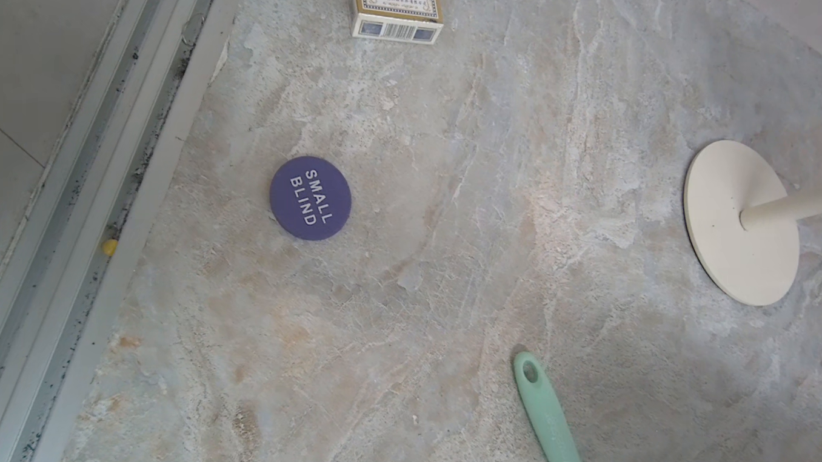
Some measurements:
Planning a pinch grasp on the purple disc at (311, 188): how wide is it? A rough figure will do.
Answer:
5 cm.
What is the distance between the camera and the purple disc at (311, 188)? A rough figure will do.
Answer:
24 cm.
